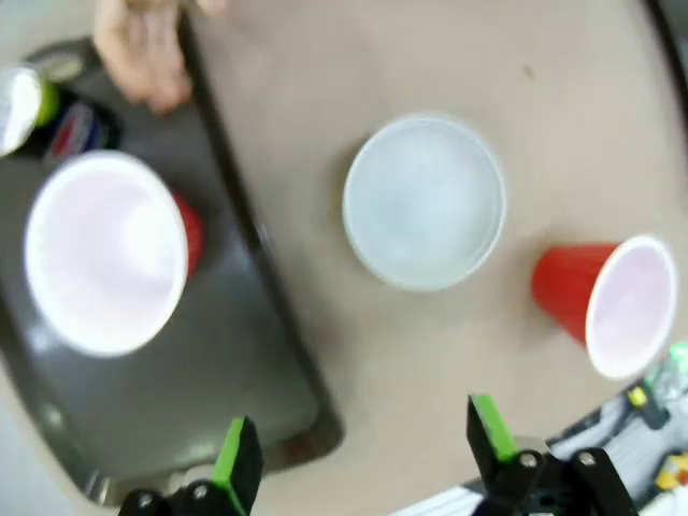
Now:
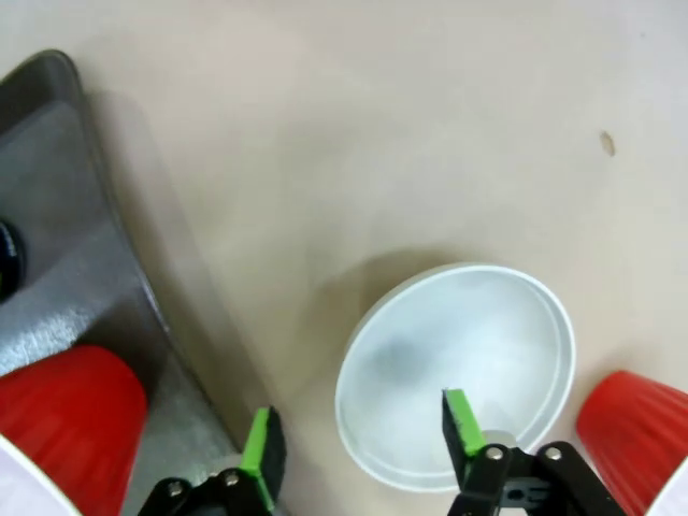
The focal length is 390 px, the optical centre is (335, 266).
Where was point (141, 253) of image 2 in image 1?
[208, 123]
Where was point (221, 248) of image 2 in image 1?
[259, 124]
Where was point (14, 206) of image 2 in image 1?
[117, 98]
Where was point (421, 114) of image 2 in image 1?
[382, 53]
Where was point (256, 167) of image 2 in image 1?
[282, 78]
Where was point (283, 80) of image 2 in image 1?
[298, 31]
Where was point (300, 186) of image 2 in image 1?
[308, 90]
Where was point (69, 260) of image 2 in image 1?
[156, 129]
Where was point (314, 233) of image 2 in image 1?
[316, 118]
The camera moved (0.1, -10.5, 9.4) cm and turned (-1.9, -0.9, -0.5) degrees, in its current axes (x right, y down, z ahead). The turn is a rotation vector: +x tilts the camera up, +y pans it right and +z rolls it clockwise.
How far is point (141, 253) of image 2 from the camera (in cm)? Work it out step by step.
Match in image 1: (208, 123)
Lens distortion: too large to triangulate
Depth by eye ≈ 16.0 cm
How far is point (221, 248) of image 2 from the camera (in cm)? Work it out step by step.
Match in image 1: (259, 124)
Lens distortion: too large to triangulate
Depth by eye ≈ 17.3 cm
